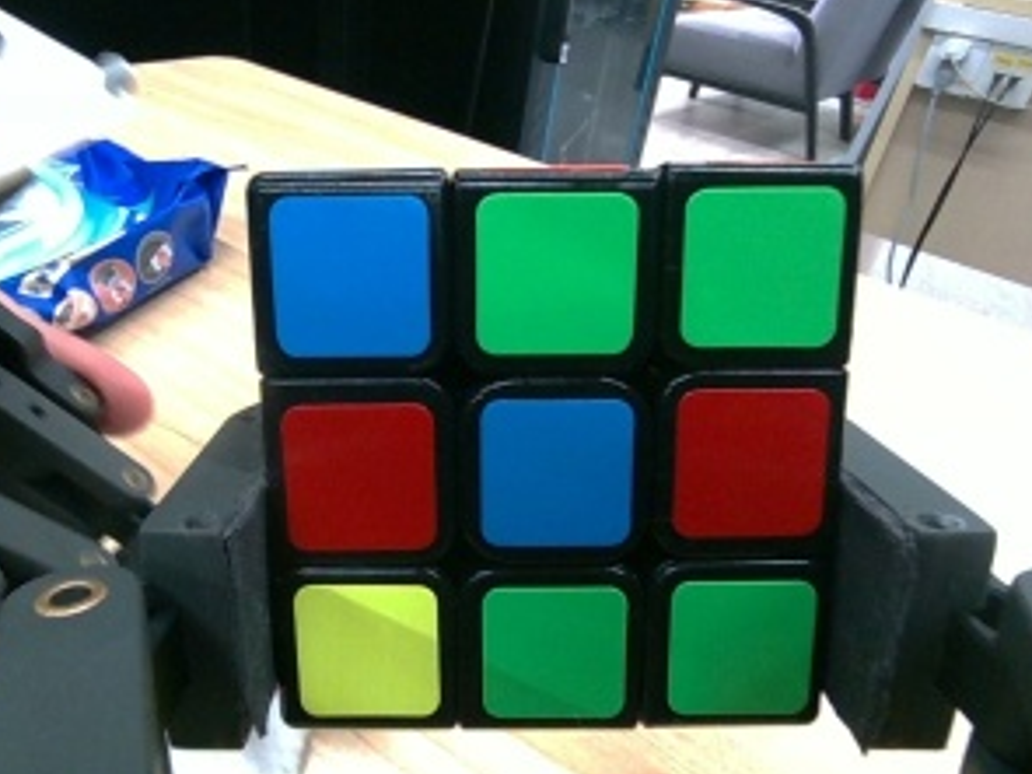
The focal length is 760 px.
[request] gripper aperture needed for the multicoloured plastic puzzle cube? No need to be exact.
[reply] 59 millimetres
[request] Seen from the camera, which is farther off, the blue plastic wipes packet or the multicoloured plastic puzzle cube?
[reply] the blue plastic wipes packet
